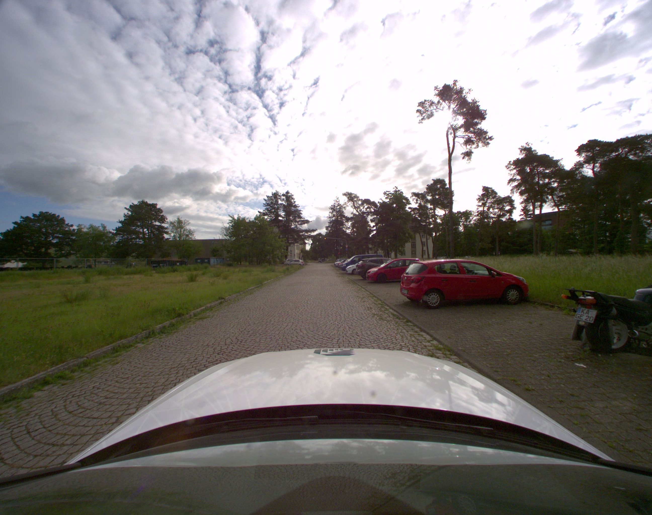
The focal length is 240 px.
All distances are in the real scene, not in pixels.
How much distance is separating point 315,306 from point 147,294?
27.9 feet

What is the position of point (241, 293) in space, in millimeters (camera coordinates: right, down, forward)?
(-4256, 1764, 11639)

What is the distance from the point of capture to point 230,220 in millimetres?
47848

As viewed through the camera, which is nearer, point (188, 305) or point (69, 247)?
point (188, 305)

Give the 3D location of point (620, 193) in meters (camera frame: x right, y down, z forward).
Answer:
(48.40, -10.25, 40.72)

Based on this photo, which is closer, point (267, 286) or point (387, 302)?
point (387, 302)

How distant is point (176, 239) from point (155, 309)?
8030 centimetres

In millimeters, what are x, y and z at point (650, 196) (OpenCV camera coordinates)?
(52585, -9724, 40084)

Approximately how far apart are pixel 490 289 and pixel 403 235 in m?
53.9

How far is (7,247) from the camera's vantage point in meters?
62.2

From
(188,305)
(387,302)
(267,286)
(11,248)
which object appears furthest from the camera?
(11,248)

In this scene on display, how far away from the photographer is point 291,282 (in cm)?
1614

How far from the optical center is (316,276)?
853 inches

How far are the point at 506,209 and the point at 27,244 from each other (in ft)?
415

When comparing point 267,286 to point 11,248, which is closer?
point 267,286

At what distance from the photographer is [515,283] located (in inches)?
296

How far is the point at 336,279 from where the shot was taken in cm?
1773

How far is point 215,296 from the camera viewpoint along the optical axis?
963 cm

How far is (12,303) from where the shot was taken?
940 cm

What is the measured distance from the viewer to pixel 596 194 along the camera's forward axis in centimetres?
3896

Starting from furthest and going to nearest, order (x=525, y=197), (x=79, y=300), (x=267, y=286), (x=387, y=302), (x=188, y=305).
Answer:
(x=525, y=197) > (x=267, y=286) > (x=79, y=300) > (x=387, y=302) > (x=188, y=305)

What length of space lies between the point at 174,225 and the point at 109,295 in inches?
2901

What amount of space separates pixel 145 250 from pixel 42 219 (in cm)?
2950
